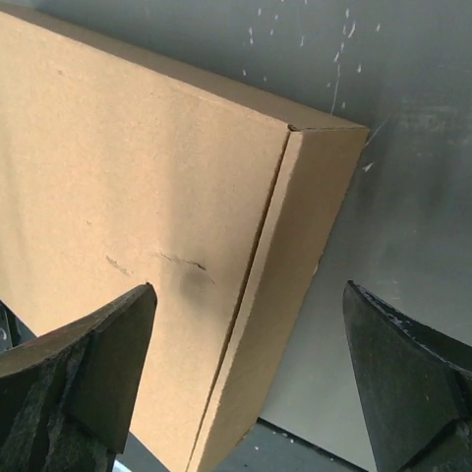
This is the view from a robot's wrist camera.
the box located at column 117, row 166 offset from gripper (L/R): 5.4 centimeters to the left
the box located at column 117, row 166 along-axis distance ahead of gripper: 4.5 centimeters
